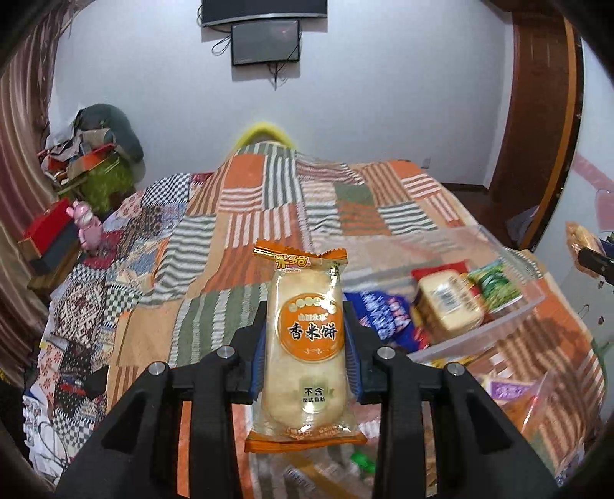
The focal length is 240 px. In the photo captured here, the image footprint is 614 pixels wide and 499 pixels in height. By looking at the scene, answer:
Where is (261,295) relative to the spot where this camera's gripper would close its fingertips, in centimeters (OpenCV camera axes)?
(-6.3, 2.9, 18.2)

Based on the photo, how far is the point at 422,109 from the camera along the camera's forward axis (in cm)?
138.0

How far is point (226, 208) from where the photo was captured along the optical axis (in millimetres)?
575

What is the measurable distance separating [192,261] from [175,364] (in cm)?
25.4

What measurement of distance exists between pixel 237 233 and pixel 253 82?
116.6 cm

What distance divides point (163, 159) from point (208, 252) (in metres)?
1.321

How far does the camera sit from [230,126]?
1308 millimetres

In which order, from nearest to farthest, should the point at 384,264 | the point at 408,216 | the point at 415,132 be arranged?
the point at 384,264
the point at 408,216
the point at 415,132

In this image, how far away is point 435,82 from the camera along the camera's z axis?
4.026 feet

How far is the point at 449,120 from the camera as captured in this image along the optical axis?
4.718 feet

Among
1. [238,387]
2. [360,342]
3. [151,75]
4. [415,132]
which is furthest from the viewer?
[415,132]

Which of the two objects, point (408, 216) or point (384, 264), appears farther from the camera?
point (408, 216)

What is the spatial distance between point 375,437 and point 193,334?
0.829ft

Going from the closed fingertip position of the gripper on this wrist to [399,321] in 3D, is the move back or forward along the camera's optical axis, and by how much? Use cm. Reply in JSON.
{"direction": "forward", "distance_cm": 7.9}

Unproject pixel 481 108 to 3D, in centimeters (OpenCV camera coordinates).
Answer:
(149.7, -120.8, 134.9)

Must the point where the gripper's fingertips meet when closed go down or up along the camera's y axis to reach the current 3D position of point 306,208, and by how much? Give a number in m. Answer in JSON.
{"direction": "up", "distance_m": 0.129}

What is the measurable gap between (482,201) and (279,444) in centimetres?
242.2

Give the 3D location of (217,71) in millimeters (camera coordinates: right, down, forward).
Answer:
(-549, -1068, 1056)

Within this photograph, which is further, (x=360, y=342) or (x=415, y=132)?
(x=415, y=132)

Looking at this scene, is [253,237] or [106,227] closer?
[253,237]

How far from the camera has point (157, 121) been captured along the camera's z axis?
1.151 m

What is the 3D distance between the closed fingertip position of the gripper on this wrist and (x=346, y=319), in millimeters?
34

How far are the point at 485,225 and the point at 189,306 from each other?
1.969 meters

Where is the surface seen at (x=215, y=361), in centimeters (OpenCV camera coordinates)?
(-3.2, 3.9, 7.1)

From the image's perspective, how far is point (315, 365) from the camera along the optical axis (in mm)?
86

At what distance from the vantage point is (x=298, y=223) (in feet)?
1.758

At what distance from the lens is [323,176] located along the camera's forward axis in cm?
73.8
